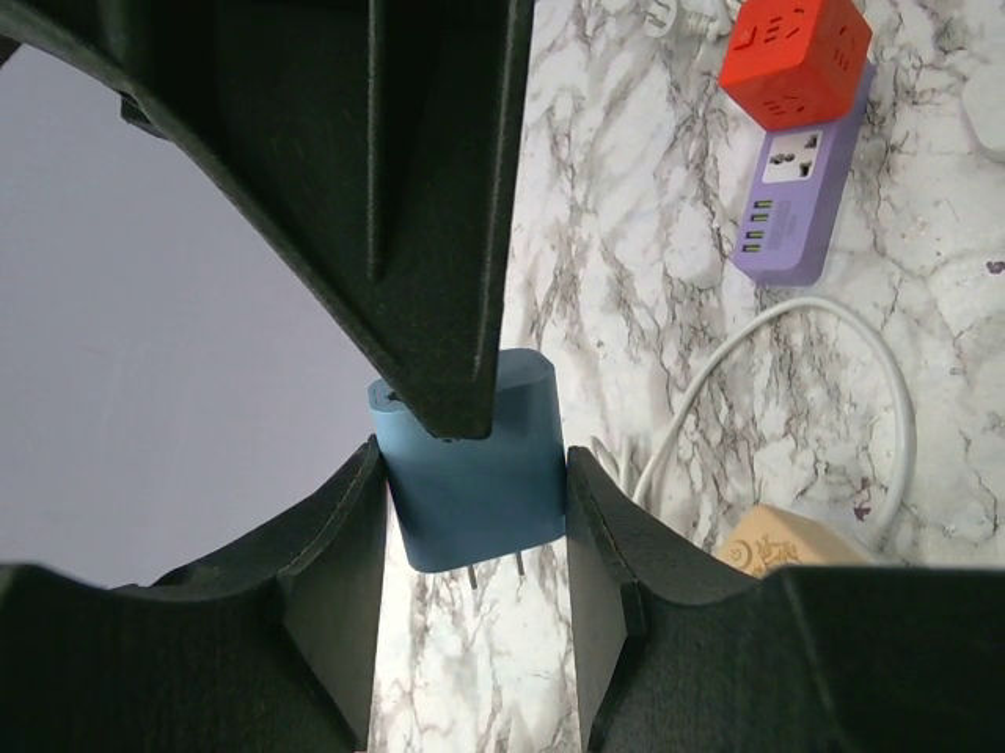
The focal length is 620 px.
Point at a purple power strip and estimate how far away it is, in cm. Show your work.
Position in the image: (782, 239)
Endpoints: (758, 158), (844, 181)
Span in pixels = √((844 - 758)² + (181 - 158)²) = 89 px
Physical span ≈ 5.7 cm
Distance from the camera = focal length × physical span / span in pixels = 620 × 5.7 / 89 = 39.7 cm
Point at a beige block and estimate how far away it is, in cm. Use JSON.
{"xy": [773, 537], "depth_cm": 29.8}
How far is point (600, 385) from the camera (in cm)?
52.4
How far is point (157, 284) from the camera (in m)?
0.57
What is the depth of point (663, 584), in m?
0.07
